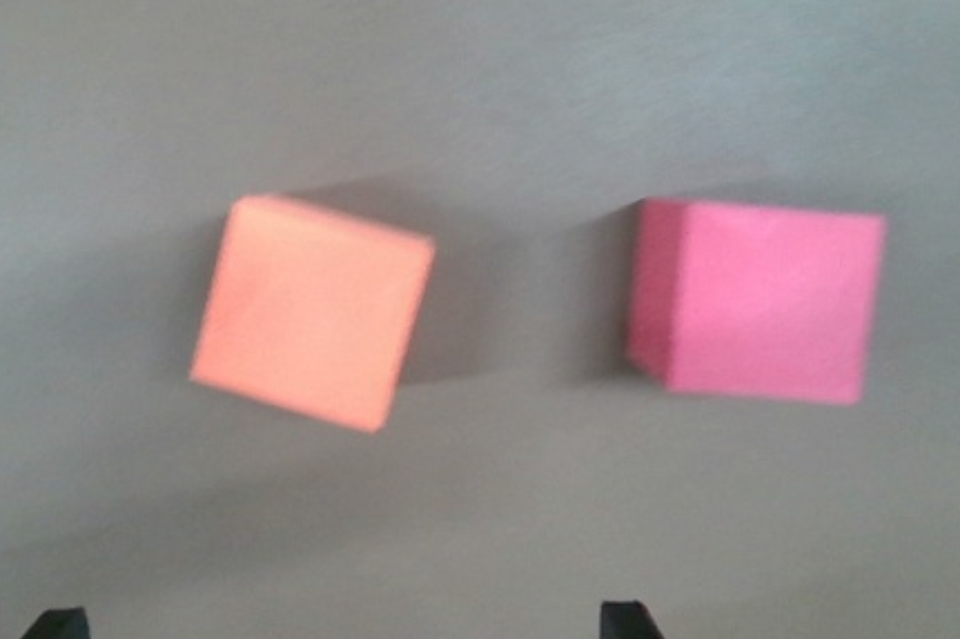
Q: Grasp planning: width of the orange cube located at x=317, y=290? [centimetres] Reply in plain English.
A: The orange cube located at x=317, y=290 is approximately 6.3 cm in width.
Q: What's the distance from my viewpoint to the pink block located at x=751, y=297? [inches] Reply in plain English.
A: In camera coordinates, the pink block located at x=751, y=297 has a depth of 10.4 in.
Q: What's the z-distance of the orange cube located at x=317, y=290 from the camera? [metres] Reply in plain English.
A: The orange cube located at x=317, y=290 is at a depth of 0.266 m.
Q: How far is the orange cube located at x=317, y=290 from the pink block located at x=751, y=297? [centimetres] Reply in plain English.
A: The real-world distance between the orange cube located at x=317, y=290 and the pink block located at x=751, y=297 is approximately 13.4 cm.
